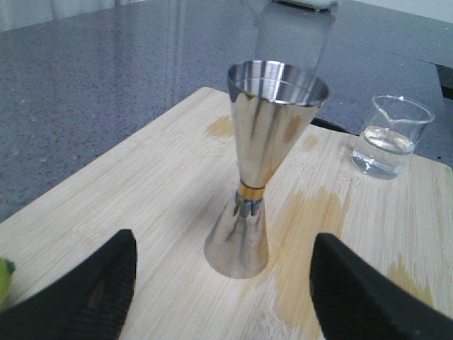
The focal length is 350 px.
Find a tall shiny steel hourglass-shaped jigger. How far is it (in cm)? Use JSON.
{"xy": [262, 115], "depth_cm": 14.9}
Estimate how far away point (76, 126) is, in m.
0.341
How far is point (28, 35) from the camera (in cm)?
51.5
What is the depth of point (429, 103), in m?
0.538
